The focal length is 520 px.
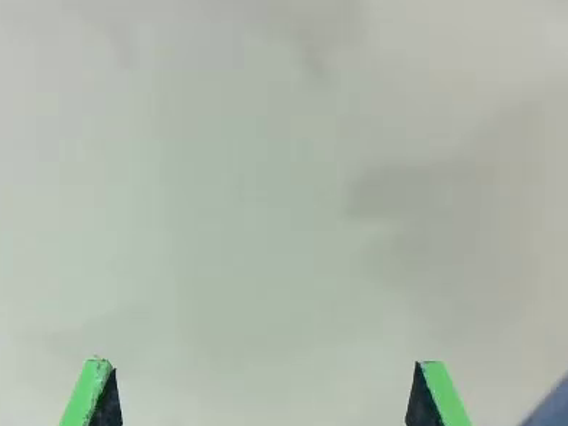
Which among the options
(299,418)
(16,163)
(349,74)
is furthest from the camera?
(299,418)

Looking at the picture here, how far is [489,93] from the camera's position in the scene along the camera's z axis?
261mm

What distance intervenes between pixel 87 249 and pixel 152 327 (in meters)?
0.060

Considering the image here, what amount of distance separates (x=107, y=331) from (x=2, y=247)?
0.087 m

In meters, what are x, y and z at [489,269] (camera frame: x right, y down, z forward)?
(0.116, 0.030, 0.280)

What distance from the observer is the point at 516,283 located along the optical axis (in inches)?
11.05

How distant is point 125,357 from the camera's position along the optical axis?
0.306 metres

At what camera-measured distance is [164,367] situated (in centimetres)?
30.5

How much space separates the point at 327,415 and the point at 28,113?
0.838 ft

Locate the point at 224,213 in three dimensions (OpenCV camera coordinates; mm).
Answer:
(-32, 0, 284)

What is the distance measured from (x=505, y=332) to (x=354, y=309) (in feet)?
0.305

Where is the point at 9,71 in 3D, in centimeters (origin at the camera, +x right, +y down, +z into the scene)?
(-16.1, -8.7, 27.5)

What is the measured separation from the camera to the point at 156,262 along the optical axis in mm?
292

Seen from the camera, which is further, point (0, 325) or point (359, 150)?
point (0, 325)

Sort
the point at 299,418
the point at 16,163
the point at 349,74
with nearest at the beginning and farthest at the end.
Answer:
the point at 349,74, the point at 16,163, the point at 299,418

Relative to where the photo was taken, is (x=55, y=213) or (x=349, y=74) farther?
(x=55, y=213)

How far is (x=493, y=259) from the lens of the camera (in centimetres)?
27.9

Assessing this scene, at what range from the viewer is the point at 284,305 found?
0.959ft

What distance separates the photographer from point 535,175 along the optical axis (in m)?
0.268

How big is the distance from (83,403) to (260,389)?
0.208 m

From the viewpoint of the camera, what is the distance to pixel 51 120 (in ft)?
0.916

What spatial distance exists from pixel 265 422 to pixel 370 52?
22.5cm

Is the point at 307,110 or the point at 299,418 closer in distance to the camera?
the point at 307,110
